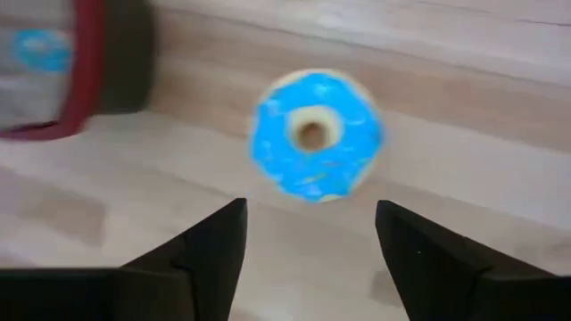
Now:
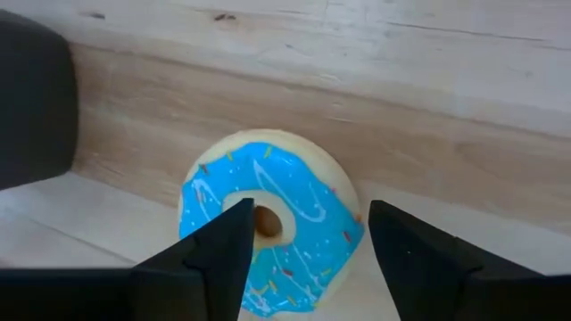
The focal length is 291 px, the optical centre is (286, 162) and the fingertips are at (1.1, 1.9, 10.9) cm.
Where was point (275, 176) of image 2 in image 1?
[331, 94]
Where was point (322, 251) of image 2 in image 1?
[361, 146]
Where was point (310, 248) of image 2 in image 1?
[352, 144]
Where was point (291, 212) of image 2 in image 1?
[341, 120]
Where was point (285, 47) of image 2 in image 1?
[333, 15]
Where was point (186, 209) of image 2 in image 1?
[260, 123]
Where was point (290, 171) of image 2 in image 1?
[343, 91]
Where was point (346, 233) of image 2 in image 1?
[376, 135]
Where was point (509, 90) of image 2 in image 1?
[484, 46]
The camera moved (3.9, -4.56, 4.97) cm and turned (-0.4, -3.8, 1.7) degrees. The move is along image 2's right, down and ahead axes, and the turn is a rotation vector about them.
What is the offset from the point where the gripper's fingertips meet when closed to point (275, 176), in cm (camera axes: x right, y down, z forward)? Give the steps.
Same point in image 1: (331, 94)
Lens distortion: small
Without the rotation = (331, 94) rotated by (0.4, 3.8, -1.7) degrees = (349, 89)
Shift in y = 89 - 176 = -87 px
Pixels from centre = 89 - 162 = -73 px
Depth = (focal length * move down - pixels from centre * move ahead) / shift = (291 * (-4.56) - (-73) * 4.97) / (-87) = (-1326.96 - (-362.81)) / (-87) = -964.15 / (-87) = 11.1 cm
Right of the camera = (x - centre x) * depth / focal length = (275 - 286) * 11.1 / 291 = -0.4 cm
Down from the camera = (y - centre y) * depth / focal length = (176 - 162) * 11.1 / 291 = 0.5 cm
Offset = (right, down, depth) - fingertips = (-0.4, 0.5, 11.1) - (1.1, 1.9, 10.9) = (-1.5, -1.4, 0.2) cm
Would the fingertips close on that exact spot? maybe
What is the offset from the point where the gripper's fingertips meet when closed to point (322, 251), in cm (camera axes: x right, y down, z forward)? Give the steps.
Same point in image 1: (361, 146)
Lens distortion: small
Without the rotation = (361, 146) rotated by (0.4, 3.8, -1.7) degrees = (381, 141)
Shift in y = 141 - 251 = -110 px
Pixels from centre = 141 - 162 = -21 px
Depth = (focal length * move down - pixels from centre * move ahead) / shift = (291 * (-4.56) - (-21) * 4.97) / (-110) = (-1326.96 - (-104.37)) / (-110) = -1222.59 / (-110) = 11.1 cm
Right of the camera = (x - centre x) * depth / focal length = (322 - 286) * 11.1 / 291 = 1.4 cm
Down from the camera = (y - centre y) * depth / focal length = (251 - 162) * 11.1 / 291 = 3.4 cm
Offset = (right, down, depth) - fingertips = (1.4, 3.4, 11.1) - (1.1, 1.9, 10.9) = (0.3, 1.5, 0.2) cm
Would the fingertips close on that exact spot? maybe
